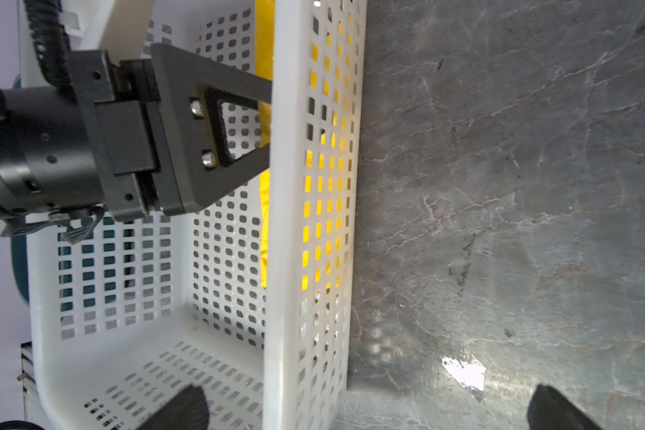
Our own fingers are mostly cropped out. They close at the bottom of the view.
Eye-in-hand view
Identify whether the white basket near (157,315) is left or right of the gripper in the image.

left

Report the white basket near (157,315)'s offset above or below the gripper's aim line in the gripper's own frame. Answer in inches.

down 4.9

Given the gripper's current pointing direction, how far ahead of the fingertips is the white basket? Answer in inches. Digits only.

6.7

